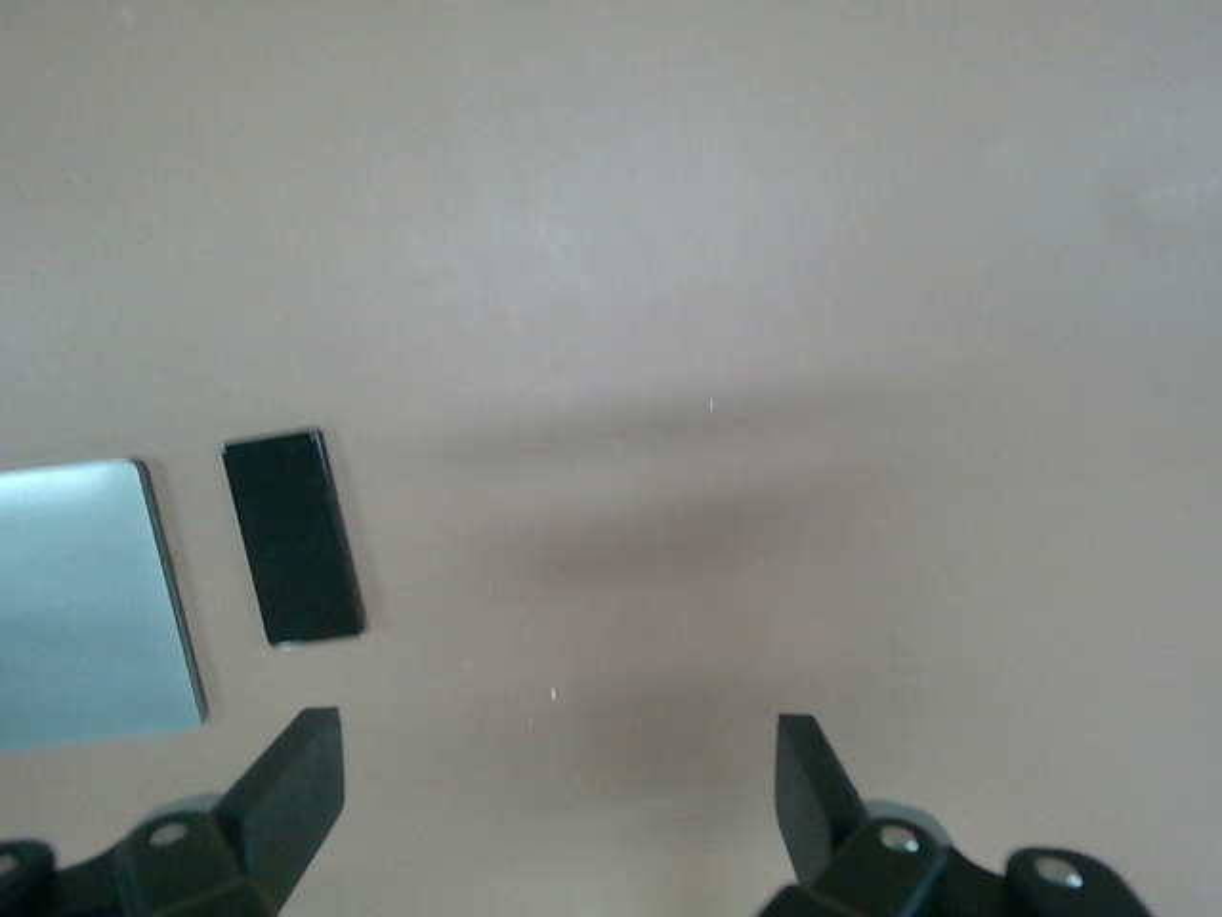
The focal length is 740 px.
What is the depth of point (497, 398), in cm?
52.5
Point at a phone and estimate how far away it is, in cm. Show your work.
Position in the image: (281, 486)
Edge pixels: (271, 438), (319, 639)
Size in pixels = sqrt((319 - 271)**2 + (639 - 438)**2) = 207 px
True size ~ 15.4 cm
Depth = focal length * true size / size in pixels = 740 * 15.4 / 207 = 55.1 cm
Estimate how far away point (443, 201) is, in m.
0.501
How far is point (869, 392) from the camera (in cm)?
52.6
